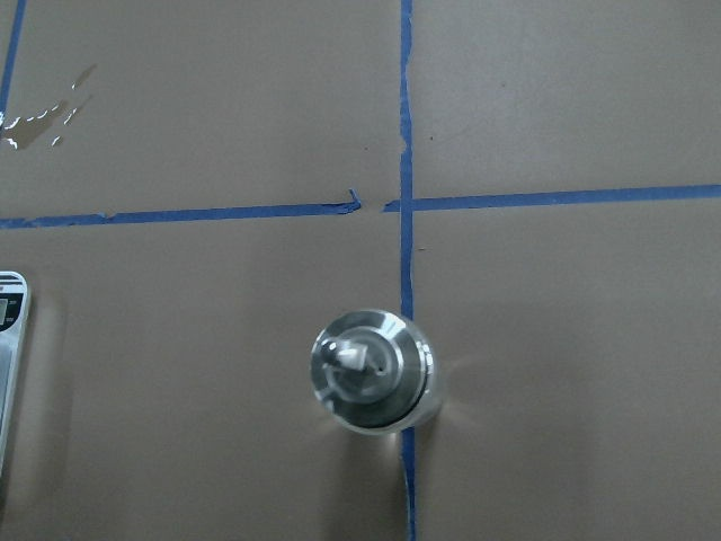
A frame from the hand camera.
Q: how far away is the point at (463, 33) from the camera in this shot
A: 44.8 cm.
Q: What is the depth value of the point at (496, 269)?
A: 39.5 cm.
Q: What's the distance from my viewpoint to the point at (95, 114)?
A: 48.6 cm.
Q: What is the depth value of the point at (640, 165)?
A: 39.7 cm.
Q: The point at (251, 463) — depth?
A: 38.8 cm.
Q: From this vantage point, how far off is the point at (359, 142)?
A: 43.8 cm.
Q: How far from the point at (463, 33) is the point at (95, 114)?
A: 34.4 cm.
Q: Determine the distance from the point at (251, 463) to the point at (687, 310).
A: 33.4 cm.
